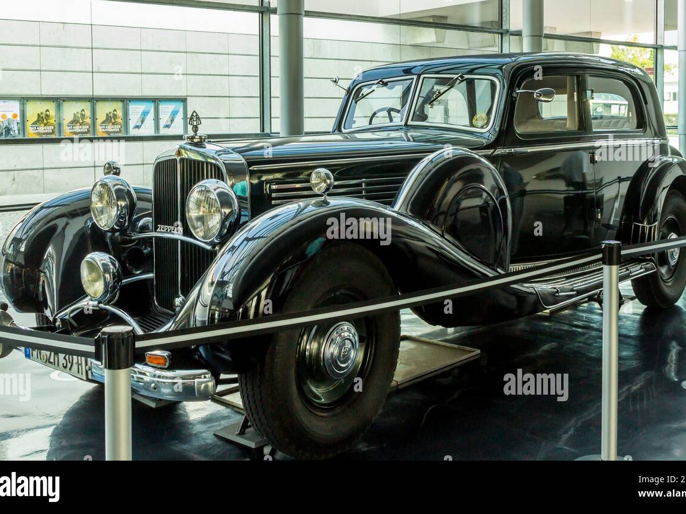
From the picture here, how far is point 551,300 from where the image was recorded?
4301mm

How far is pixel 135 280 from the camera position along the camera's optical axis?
13.6 feet

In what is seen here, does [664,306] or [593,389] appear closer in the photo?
[593,389]

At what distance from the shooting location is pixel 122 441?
203cm

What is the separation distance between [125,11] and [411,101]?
13.6 ft

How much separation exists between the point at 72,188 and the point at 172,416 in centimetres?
478

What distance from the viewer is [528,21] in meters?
10.6

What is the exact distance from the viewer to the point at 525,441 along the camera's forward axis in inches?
137

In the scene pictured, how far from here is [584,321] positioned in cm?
571

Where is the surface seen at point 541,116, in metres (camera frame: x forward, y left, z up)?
(4.99, -1.28, 0.91)

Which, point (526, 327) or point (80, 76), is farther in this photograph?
point (80, 76)

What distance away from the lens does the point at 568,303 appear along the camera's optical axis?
4.47 m

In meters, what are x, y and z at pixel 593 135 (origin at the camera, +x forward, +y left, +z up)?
(5.25, -1.70, 0.82)

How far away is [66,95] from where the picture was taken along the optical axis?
7.80m

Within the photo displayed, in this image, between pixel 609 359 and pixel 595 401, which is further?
pixel 595 401

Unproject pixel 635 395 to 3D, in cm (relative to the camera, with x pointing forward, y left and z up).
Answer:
(405, -153, -73)

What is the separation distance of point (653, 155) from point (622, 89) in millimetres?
556

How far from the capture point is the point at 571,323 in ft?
18.6

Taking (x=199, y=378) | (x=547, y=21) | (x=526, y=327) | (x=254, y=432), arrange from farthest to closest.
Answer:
(x=547, y=21) > (x=526, y=327) > (x=254, y=432) > (x=199, y=378)

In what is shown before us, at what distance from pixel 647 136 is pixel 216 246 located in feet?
12.1

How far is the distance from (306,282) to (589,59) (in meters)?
3.25

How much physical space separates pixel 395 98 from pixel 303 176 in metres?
1.59

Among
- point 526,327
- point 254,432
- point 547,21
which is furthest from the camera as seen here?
point 547,21
